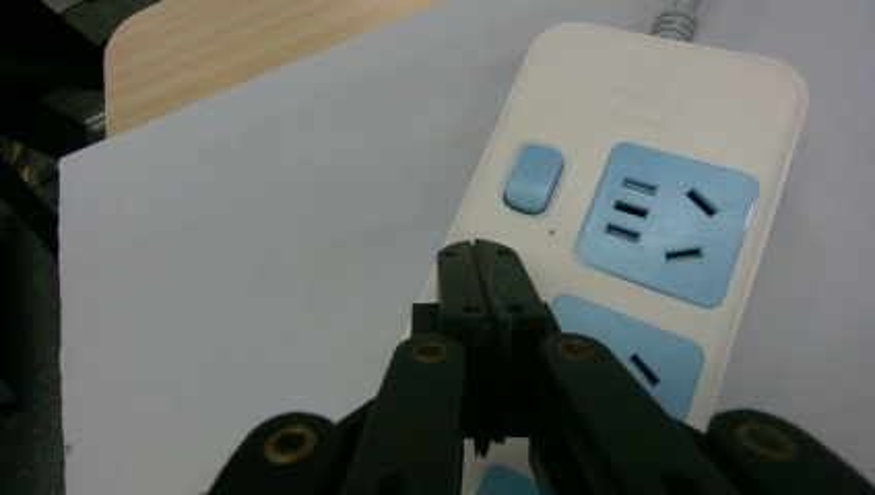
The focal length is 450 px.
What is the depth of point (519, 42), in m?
0.16
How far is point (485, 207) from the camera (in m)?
0.12
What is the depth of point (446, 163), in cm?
15.6
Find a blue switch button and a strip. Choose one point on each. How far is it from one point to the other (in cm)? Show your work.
Blue switch button: pixel (533, 178), depth: about 11.5 cm
Strip: pixel (661, 153), depth: about 11.0 cm
Offset across the image: about 3.1 cm
Depth offset = 11.5 - 11.0 = 0.5 cm
Total distance = sqrt(offset across the image^2 + depth offset^2) = sqrt(3.1^2 + 0.5^2) = 3.1 cm
